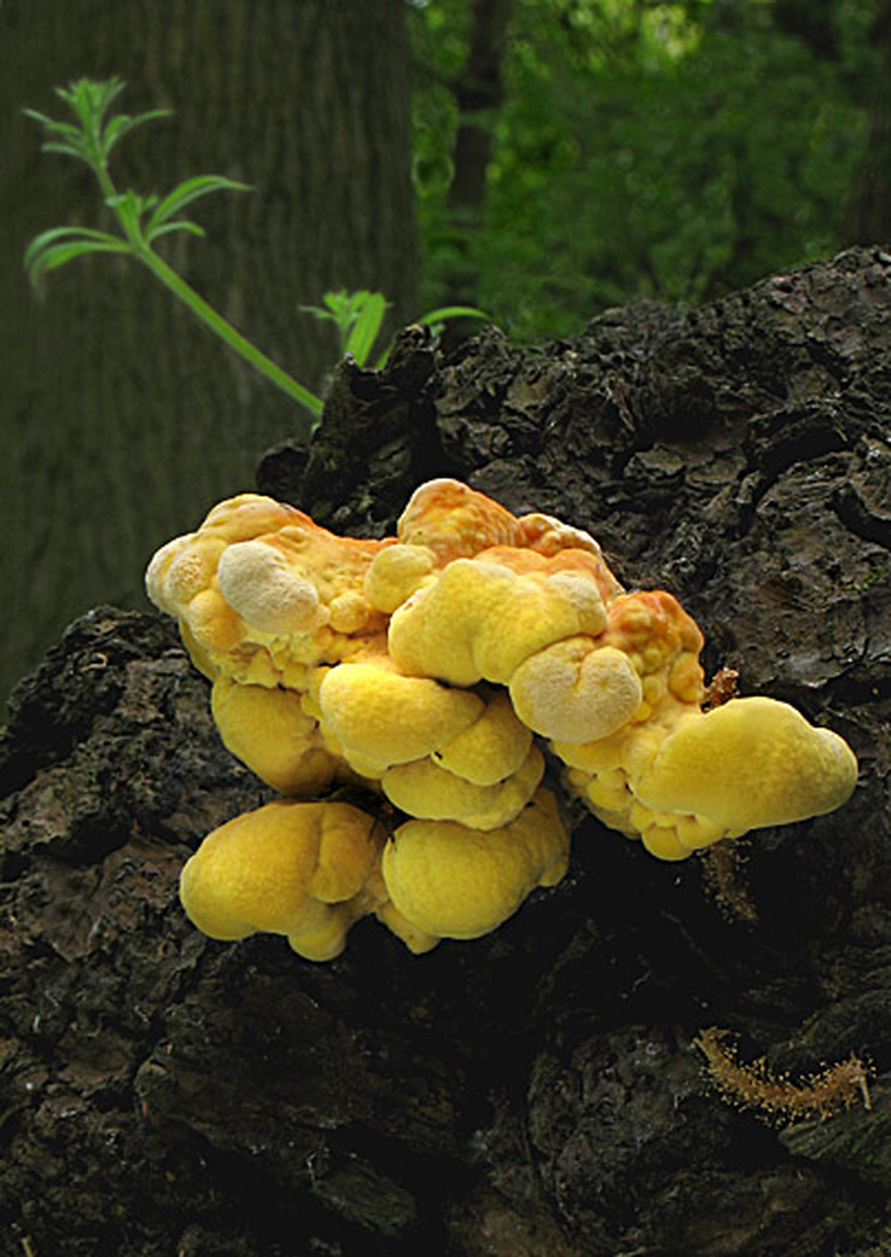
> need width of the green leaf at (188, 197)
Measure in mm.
Somewhere near 5 mm.
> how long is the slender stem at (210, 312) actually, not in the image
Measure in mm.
Roughly 84 mm.
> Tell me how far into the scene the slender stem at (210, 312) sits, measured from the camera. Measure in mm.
444 mm or so.
